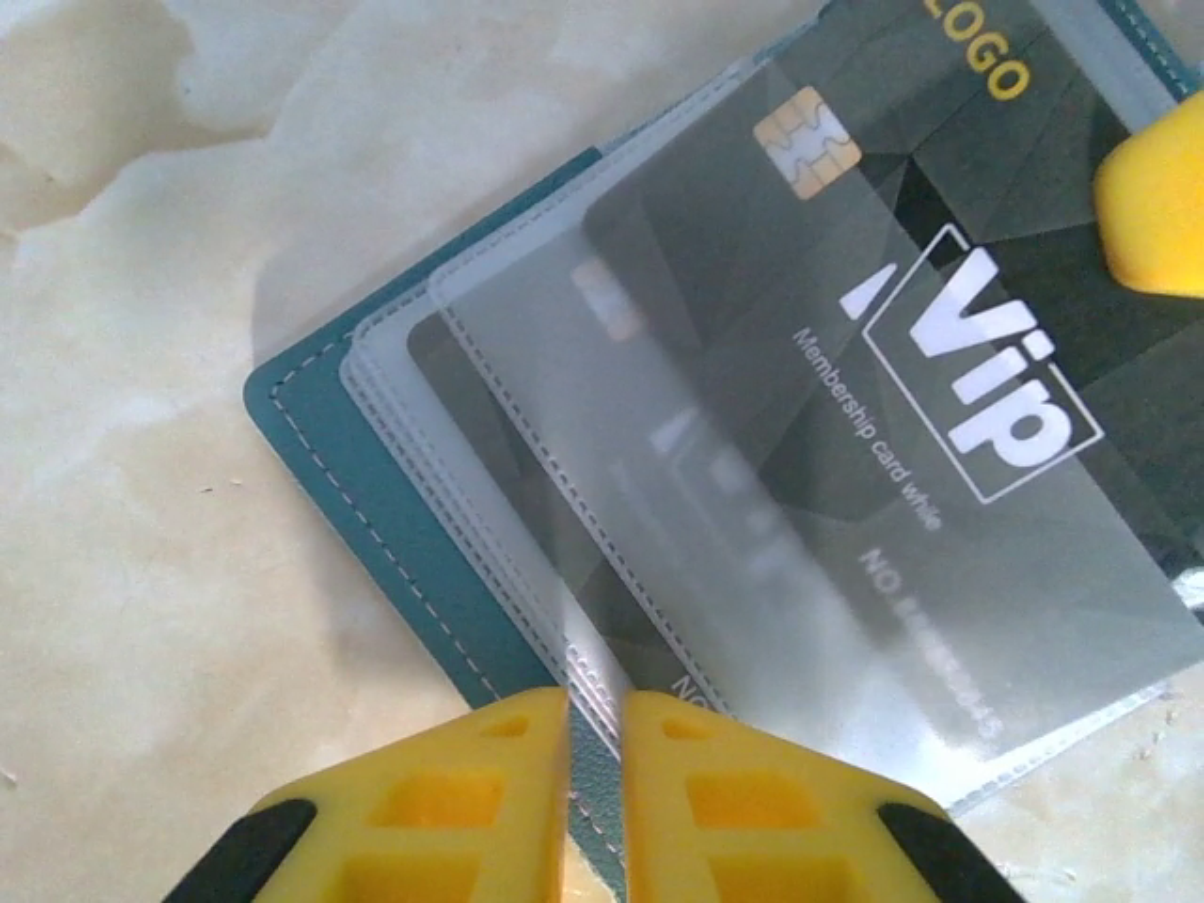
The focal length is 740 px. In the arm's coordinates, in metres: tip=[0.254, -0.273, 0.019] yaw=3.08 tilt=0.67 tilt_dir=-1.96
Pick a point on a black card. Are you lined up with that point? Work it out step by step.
Black card: at (903, 358)
Going straight down, the gripper lands at: (595, 727)
Error right in the image ≈ 0.030 m
Error up in the image ≈ 0.044 m
Image right, in the arm's axes = (cos(yaw), sin(yaw)) = (cos(3.08), sin(3.08)) = (-0.998, 0.062)
Image up, in the arm's axes = (-sin(yaw), cos(yaw)) = (-0.062, -0.998)
Move = error right × image right + error up × image up = 0.030 × (-0.998, 0.062) + 0.044 × (-0.062, -0.998) = (-0.033, -0.042) m
New position = tip + move = (0.254, -0.273) + (-0.033, -0.042) = (0.221, -0.315) m
Length of the move = √((-0.033)² + (-0.042)²) = 0.053 m
Lined up (within 0.02 m)? 0.053 ≥ 0.02, so no
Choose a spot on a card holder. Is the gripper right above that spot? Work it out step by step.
Card holder: at (348, 480)
Going straight down, the gripper lands at: (595, 727)
Error right in the image ≈ -0.032 m
Error up in the image ≈ 0.030 m
Image right, in the arm's axes = (cos(yaw), sin(yaw)) = (cos(3.08), sin(3.08)) = (-0.998, 0.062)
Image up, in the arm's axes = (-sin(yaw), cos(yaw)) = (-0.062, -0.998)
Move = error right × image right + error up × image up = -0.032 × (-0.998, 0.062) + 0.030 × (-0.062, -0.998) = (0.030, -0.032) m
New position = tip + move = (0.254, -0.273) + (0.030, -0.032) = (0.284, -0.305) m
Length of the move = √(0.030² + (-0.032)²) = 0.044 m
Lined up (within 0.02 m)? 0.044 ≥ 0.02, so no
